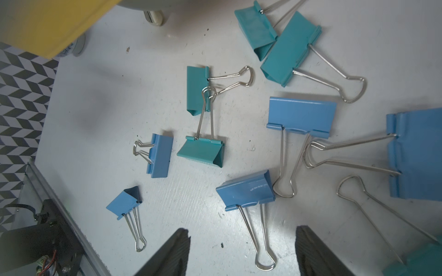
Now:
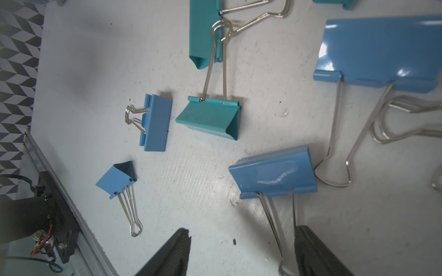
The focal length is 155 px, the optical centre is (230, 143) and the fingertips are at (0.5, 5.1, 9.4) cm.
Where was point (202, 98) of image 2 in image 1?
[196, 137]
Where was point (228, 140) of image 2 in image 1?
[216, 167]
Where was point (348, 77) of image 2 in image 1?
[286, 128]
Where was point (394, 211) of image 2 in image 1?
[320, 211]
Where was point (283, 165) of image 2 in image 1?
[253, 183]
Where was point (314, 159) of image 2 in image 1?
[272, 179]
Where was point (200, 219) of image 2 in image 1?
[195, 230]
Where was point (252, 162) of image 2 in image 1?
[232, 183]
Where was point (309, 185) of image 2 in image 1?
[270, 197]
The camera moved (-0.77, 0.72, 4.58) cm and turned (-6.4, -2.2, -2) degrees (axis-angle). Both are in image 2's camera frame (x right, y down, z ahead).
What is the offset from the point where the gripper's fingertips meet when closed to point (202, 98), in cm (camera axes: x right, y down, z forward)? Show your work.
In image 1: (196, 137)
Lens distortion: small, but non-square pixels can throw off triangulation
Depth ~ 12.3 cm
Right of the camera ~ -2.2 cm
Down from the camera ~ -3.3 cm
From the fingertips = (right, down, depth) - fingertips = (-2.2, -3.3, 12.3) - (0.5, 5.1, 9.4) = (-2.7, -8.4, 2.9) cm
Would closing now pinch that exact spot? no
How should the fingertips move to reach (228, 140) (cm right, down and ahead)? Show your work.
In image 1: (216, 167)
Lens distortion: small
Corrected for the turn = (216, 167) rotated by (6.4, 2.2, 2) degrees = (222, 149)
Shift in y = 149 - 140 = 9 px, too small to triangulate
Depth ~ 11.8 cm
Right of the camera = (x - centre x) * depth / focal length = (228 - 230) * 11.8 / 155 = -0.2 cm
Down from the camera = (y - centre y) * depth / focal length = (140 - 143) * 11.8 / 155 = -0.2 cm
From the fingertips = (right, down, depth) - fingertips = (-0.2, -0.2, 11.8) - (0.5, 5.1, 9.4) = (-0.7, -5.3, 2.4) cm
Would closing now pinch that exact spot? no
